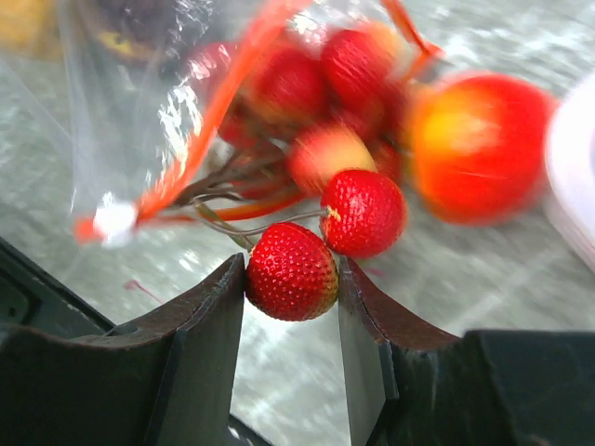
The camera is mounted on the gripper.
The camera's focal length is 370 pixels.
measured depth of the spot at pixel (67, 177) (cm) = 28
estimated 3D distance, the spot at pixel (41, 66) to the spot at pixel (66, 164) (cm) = 9
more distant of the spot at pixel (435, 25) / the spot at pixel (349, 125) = spot at pixel (435, 25)
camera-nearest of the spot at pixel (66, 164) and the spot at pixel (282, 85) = spot at pixel (282, 85)
